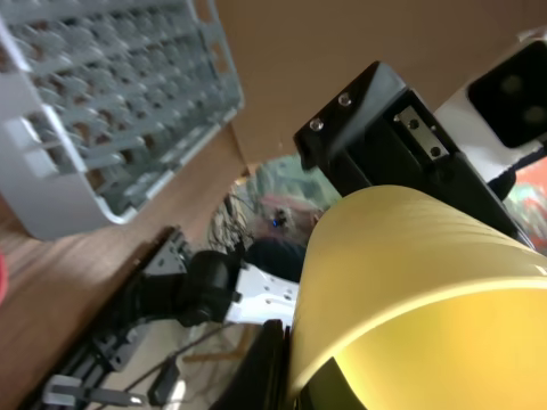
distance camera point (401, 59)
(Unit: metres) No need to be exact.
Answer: Around 0.79m.
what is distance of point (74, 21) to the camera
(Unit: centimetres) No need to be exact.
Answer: It's about 48cm away.
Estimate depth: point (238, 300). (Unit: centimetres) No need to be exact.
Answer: Somewhere near 45cm.
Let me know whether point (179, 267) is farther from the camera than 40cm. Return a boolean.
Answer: true
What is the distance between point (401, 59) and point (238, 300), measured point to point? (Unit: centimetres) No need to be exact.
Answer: It comes to 64cm.
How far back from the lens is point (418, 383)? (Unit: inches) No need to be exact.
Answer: 5in from the camera.
